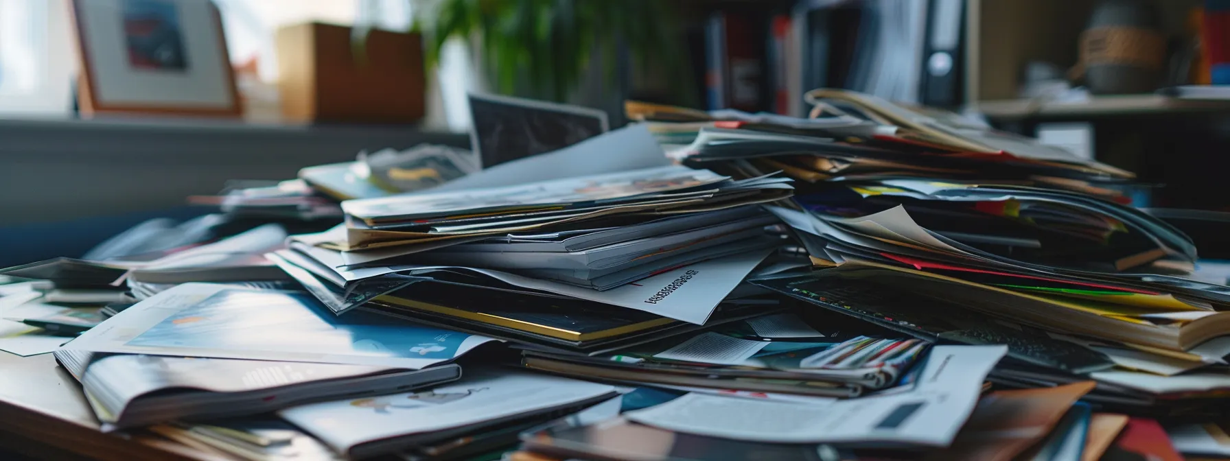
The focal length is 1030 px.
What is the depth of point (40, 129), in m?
1.338
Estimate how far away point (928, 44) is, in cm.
189.3
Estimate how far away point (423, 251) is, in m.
0.718
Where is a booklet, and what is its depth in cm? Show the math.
Position in the image: (270, 331)
Opposite edges: (82, 335), (491, 338)
Span in the image = √((491 − 82)² + (338 − 335)²) = 409 px
True span ≈ 26.7 cm
Distance = focal length × true span / span in the image = 1030 × 26.7 / 409 = 67.2 cm
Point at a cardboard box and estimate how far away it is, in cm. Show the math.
Position in the image: (349, 75)
Opposite edges: (278, 68), (425, 85)
Span in the image = √((425 − 278)² + (85 − 68)²) = 148 px
True span ≈ 25.5 cm
Distance = focal length × true span / span in the image = 1030 × 25.5 / 148 = 177.5 cm
